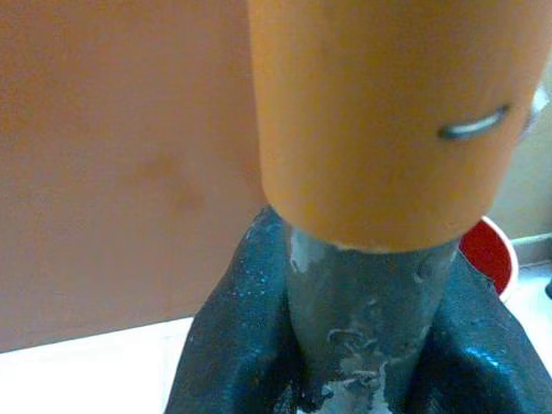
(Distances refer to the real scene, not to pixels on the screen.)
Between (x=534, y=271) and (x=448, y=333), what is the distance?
1.013m

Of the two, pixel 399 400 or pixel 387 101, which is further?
pixel 399 400

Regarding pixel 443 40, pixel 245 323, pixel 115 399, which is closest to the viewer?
pixel 443 40

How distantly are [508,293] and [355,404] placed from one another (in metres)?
0.622

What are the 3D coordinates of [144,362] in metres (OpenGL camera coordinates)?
(-0.245, -0.292, -0.858)

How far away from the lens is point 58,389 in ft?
2.768

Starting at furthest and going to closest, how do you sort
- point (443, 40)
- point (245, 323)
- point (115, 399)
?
point (115, 399), point (245, 323), point (443, 40)

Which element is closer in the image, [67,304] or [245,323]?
[245,323]

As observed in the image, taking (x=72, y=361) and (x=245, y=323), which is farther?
(x=72, y=361)

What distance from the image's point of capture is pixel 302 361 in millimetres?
67

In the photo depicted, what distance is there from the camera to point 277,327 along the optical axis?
62mm

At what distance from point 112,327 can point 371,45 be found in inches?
39.94

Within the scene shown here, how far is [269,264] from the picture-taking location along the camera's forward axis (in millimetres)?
69

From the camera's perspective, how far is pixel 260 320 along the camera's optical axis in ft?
0.202

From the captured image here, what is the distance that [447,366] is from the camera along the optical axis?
59 mm

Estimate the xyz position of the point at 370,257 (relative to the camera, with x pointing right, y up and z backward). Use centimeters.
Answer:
(1.1, -0.6, -5.4)

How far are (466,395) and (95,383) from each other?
0.913 meters

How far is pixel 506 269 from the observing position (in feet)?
2.064

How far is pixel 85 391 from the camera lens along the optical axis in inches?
32.91

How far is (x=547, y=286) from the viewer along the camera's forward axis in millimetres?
890

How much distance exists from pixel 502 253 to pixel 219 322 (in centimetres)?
68.7

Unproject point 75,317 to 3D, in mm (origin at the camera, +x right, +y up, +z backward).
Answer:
(-395, -219, -913)

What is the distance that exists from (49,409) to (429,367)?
0.932m
